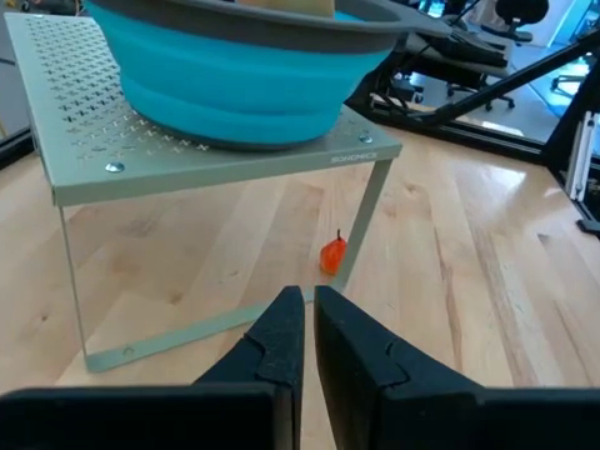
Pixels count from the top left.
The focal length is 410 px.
**What's the z-distance of point (574, 118) from the camera? Use centimetres. No need to be exact.**
approx. 71 centimetres

**Find out if point (14, 113) is farther than 500 centimetres from the camera
Write 1 for yes and 0 for no.**
0

**Please tell me the depth of point (536, 200) as seen from the camera. Use centimetres. No need to be exact.**
approx. 63 centimetres

**Depth to point (164, 130), please. Use centimetres. No need to be exact.**
approx. 23 centimetres

**How far is point (574, 118) located from point (115, 69)? Use centimetres. No need to be exact.**
approx. 72 centimetres

